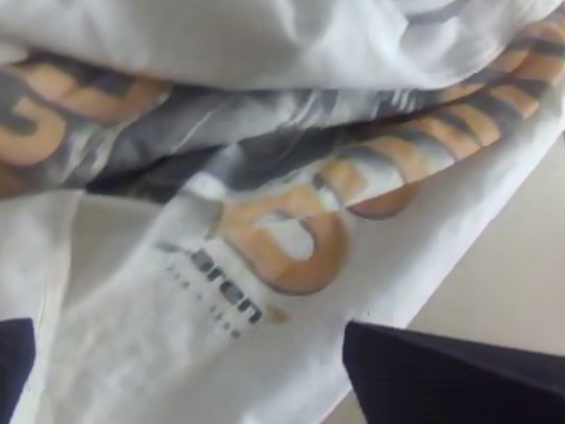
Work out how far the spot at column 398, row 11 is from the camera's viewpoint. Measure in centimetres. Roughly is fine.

25 centimetres

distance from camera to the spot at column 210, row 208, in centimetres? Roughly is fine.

22 centimetres

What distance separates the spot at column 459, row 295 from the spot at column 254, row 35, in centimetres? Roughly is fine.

18 centimetres

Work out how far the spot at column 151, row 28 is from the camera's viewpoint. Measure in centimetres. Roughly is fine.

22 centimetres

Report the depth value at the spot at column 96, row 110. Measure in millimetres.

212 millimetres

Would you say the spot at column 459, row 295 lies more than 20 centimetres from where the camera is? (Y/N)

Y

